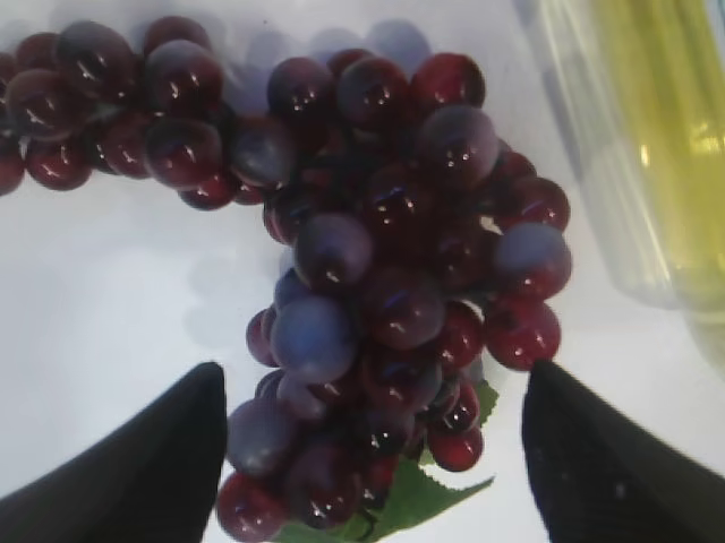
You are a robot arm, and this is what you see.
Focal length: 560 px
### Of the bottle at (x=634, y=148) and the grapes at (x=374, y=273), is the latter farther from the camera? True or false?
False.

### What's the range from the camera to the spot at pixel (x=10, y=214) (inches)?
7.9in.

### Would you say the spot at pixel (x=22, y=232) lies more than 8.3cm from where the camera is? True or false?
True.

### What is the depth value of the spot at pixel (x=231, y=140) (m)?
0.143m.

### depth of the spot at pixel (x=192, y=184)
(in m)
0.141m.

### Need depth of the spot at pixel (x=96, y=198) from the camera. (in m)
0.194m.

